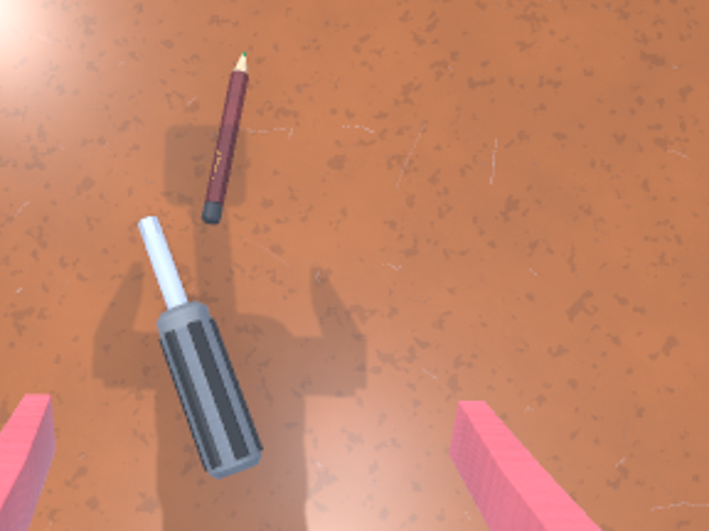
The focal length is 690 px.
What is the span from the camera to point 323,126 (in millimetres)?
356

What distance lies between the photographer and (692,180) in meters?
0.372

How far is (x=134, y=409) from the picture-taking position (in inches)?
12.21

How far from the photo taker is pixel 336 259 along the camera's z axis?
0.340 meters

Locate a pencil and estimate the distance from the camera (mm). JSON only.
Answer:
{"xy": [225, 143], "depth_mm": 337}

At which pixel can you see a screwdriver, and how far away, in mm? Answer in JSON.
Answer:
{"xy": [200, 369], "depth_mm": 294}

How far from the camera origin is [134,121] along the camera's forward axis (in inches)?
13.52
